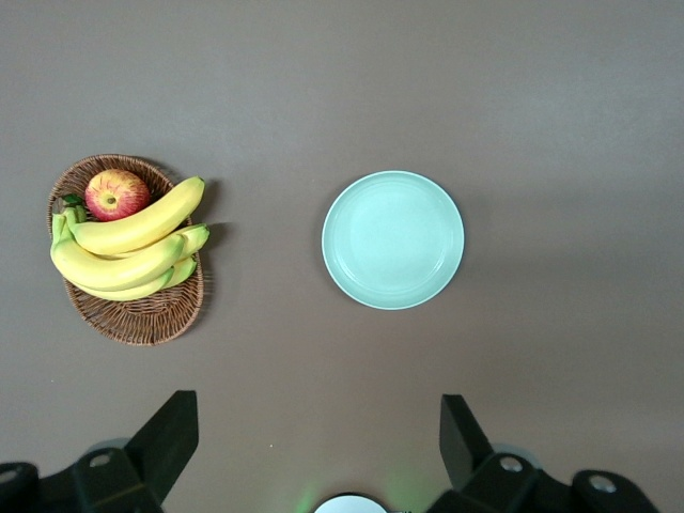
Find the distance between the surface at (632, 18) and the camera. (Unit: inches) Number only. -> 20.9
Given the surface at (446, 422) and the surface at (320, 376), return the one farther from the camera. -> surface at (320, 376)
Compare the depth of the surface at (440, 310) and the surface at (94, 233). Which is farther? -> surface at (440, 310)
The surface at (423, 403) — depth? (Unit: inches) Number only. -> 26.3
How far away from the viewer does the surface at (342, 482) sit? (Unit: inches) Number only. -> 27.9
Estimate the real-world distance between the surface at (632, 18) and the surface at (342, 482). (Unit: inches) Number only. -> 31.8
